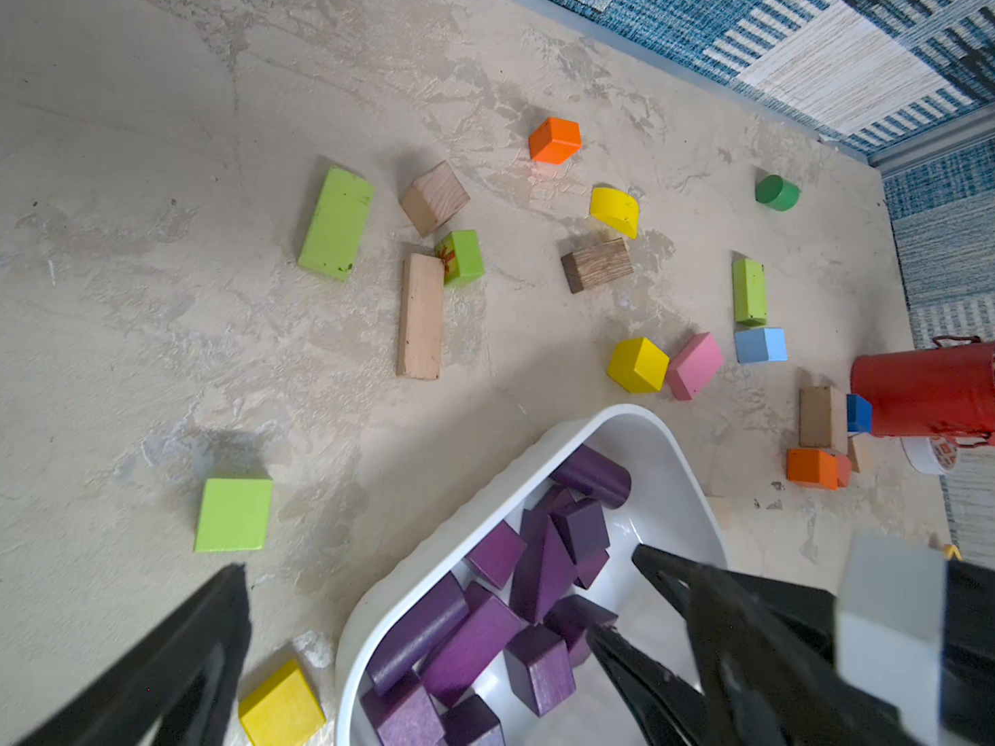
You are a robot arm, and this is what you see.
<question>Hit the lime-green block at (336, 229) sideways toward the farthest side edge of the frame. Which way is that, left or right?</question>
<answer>Right</answer>
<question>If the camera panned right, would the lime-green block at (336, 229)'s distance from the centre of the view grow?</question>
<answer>Yes</answer>
